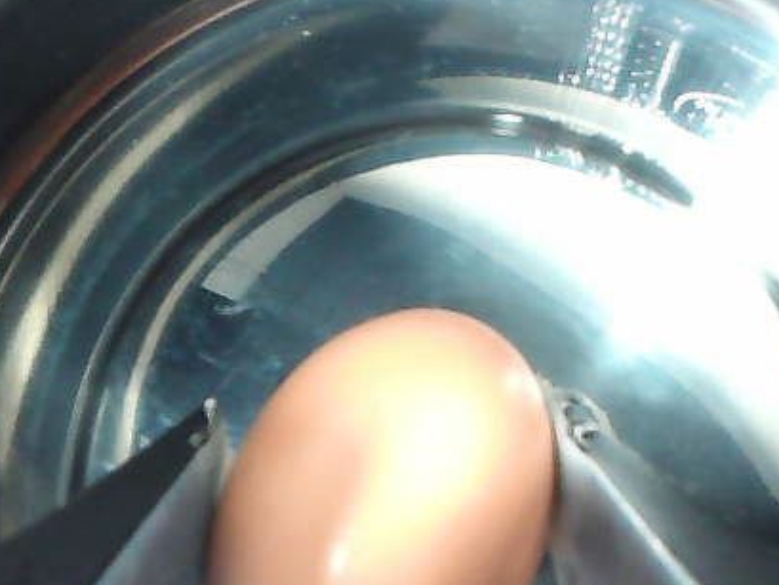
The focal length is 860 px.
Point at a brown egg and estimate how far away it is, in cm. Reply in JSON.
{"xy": [385, 471], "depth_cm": 10.0}
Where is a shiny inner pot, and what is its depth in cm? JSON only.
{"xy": [46, 185], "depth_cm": 14.3}
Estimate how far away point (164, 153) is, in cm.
15.1
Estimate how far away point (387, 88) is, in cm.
15.5
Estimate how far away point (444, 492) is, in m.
0.100
